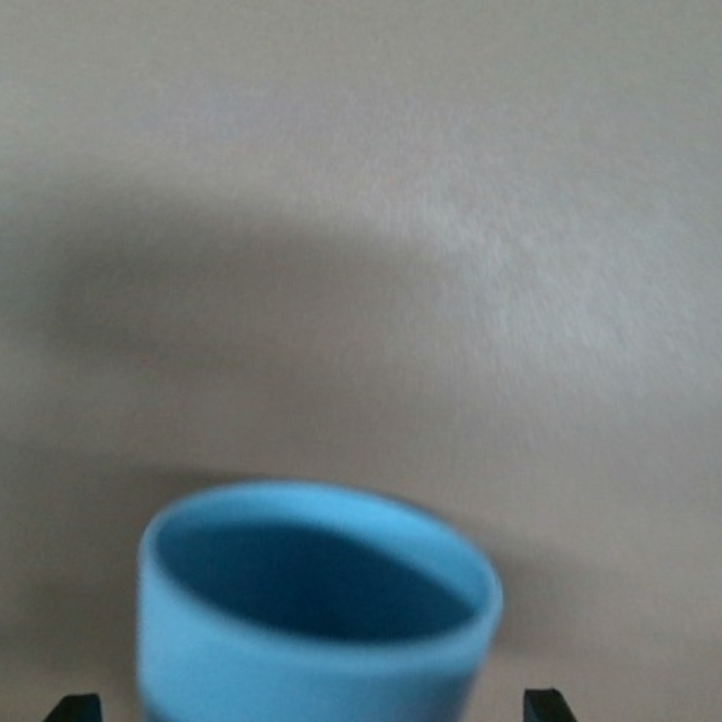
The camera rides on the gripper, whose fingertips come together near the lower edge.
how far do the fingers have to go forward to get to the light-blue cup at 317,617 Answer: 24 mm
